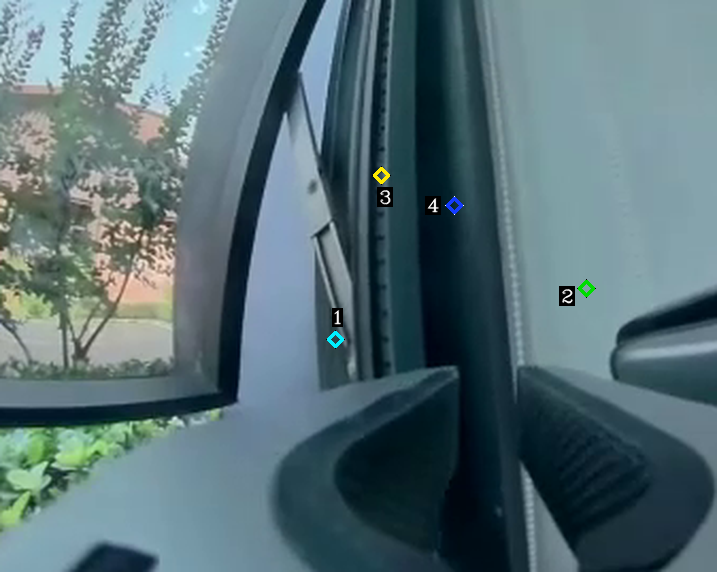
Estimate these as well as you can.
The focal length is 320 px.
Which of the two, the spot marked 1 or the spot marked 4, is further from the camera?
The spot marked 1.

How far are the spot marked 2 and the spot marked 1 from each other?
199 millimeters.

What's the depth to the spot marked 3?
196 millimeters.

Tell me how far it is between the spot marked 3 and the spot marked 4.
53 millimeters.

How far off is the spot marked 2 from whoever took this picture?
171 millimeters.

